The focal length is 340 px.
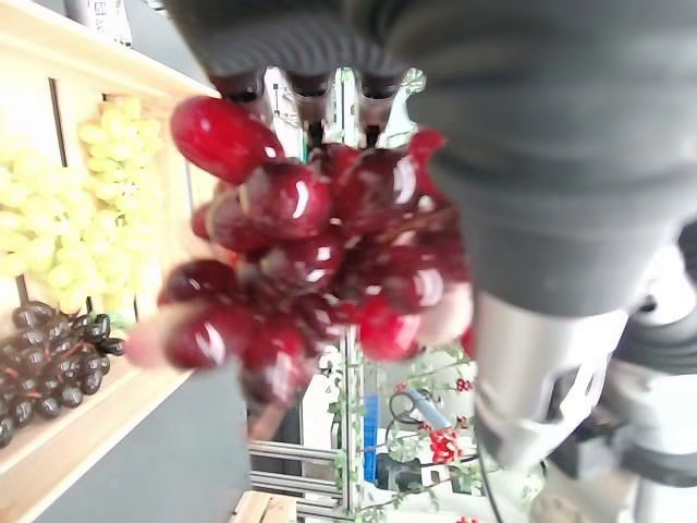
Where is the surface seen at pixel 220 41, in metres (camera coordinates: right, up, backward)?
(-0.031, 0.054, -0.078)

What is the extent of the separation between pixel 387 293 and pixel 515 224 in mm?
74

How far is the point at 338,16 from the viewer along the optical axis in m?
0.067

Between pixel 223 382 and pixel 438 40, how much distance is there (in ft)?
2.462

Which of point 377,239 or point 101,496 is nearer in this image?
point 377,239

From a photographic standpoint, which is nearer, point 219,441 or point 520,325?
point 520,325

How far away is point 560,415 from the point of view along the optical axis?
0.090m

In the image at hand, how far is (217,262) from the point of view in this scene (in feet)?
0.467

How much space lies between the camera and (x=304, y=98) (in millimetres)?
122

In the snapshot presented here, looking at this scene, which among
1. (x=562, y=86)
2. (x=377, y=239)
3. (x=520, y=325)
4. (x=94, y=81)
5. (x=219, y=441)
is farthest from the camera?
(x=219, y=441)

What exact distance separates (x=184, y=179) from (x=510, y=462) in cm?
50.5

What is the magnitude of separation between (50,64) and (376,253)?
1.110ft

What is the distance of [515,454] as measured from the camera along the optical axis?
0.104 metres

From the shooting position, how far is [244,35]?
7.5cm

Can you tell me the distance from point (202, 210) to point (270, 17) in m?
0.102

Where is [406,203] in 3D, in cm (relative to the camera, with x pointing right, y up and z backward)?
(1.9, 2.9, -13.0)

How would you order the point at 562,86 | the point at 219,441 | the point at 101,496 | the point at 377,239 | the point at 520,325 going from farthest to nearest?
the point at 219,441, the point at 101,496, the point at 377,239, the point at 520,325, the point at 562,86

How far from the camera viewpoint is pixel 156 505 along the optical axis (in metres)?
0.509

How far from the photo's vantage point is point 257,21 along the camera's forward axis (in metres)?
0.071

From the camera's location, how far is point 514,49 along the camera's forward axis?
1.96 inches

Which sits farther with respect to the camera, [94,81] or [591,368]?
[94,81]

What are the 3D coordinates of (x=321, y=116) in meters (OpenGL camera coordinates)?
(-0.013, 0.064, -0.133)
